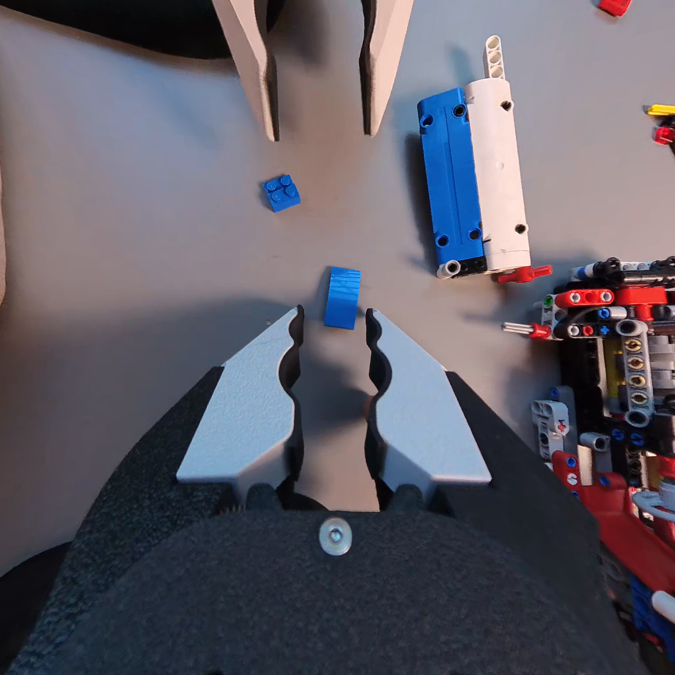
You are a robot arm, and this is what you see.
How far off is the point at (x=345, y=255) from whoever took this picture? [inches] 6.3 inches.
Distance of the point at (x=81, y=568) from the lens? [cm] 4.9 centimetres.
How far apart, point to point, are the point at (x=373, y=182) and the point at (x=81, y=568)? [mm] 184 millimetres.
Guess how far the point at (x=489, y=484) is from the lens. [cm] 6.2 centimetres.
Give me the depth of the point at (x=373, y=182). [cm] 16.3 centimetres.
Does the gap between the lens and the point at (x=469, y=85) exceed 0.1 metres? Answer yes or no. Yes.
